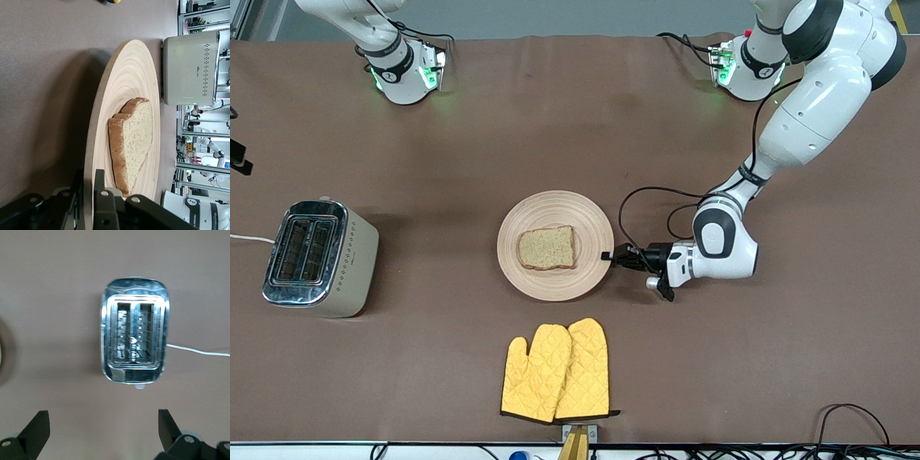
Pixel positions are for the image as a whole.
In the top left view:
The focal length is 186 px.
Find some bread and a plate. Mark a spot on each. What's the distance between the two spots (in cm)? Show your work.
Bread: at (134, 139), depth ≈ 25.4 cm
Plate: at (124, 81), depth ≈ 24.2 cm
Offset across the image ≈ 7.8 cm
Depth offset = 25.4 - 24.2 = 1.2 cm
Total distance = √(offset across the image² + depth offset²) = √(7.8² + 1.2²) = 7.9 cm
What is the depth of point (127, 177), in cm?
23.6
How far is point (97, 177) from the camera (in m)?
0.144
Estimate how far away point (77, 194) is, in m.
0.126
